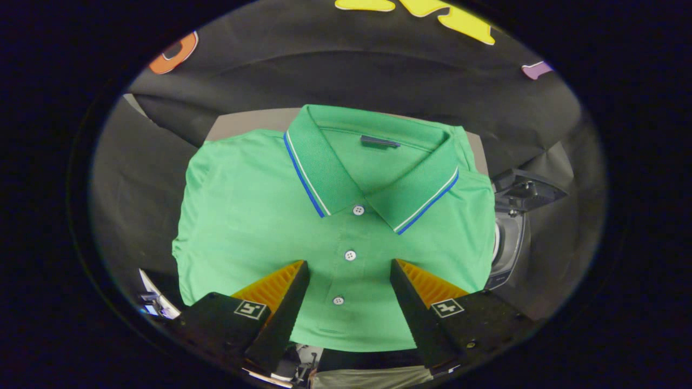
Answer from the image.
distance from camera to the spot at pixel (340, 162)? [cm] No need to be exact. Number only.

14

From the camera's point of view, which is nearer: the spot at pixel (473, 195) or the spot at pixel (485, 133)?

spot at pixel (473, 195)

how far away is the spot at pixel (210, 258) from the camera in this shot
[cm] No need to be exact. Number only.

12

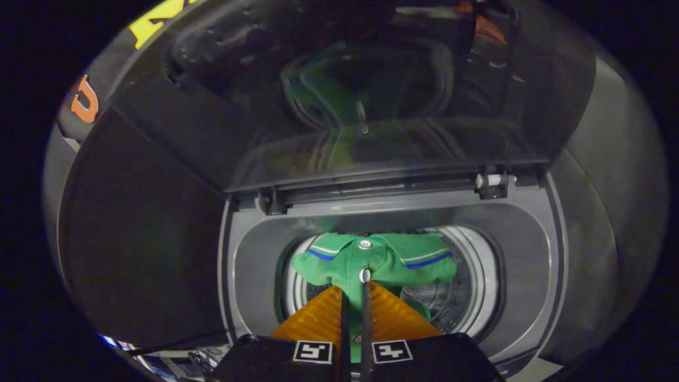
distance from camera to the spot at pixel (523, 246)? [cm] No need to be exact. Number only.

13

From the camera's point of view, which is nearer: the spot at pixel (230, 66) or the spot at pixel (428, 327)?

spot at pixel (428, 327)

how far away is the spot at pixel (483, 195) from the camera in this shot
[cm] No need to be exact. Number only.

16

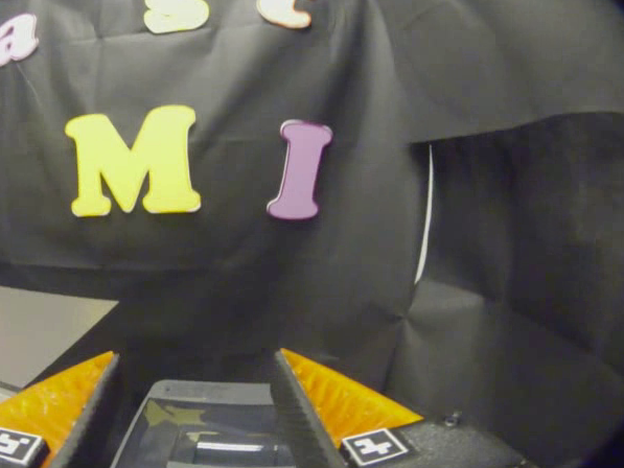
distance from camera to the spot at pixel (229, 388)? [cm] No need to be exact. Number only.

58

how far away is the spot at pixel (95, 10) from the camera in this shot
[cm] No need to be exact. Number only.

59

